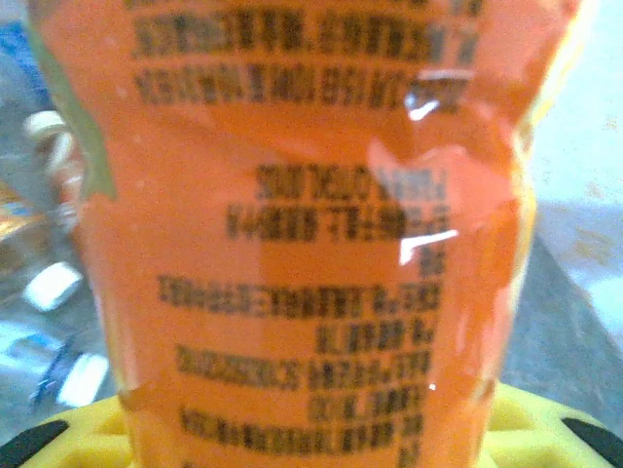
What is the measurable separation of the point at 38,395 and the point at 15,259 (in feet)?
0.282

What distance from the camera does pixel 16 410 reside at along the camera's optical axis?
22.9 centimetres

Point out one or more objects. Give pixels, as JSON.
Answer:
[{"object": "orange-labelled bottle", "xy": [292, 244]}]

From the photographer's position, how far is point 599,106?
50.8 centimetres

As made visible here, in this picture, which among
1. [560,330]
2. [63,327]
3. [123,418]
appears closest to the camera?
[123,418]

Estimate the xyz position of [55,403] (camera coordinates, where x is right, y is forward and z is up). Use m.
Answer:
(-0.157, 0.238, -0.105)

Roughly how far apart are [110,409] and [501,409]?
0.231 feet

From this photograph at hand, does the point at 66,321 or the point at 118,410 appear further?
the point at 66,321

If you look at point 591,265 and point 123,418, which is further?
point 591,265

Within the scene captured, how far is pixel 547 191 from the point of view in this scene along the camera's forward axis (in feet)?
1.945

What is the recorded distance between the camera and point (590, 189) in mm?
545

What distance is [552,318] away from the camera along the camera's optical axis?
1.706 feet

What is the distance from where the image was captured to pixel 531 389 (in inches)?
17.84

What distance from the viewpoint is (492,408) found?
68 mm

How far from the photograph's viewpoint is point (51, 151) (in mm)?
291

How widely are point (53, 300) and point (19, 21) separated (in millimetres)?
226

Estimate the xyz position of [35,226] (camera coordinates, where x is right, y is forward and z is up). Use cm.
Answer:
(-18.0, 25.2, 0.6)

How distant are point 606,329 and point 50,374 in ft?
2.270
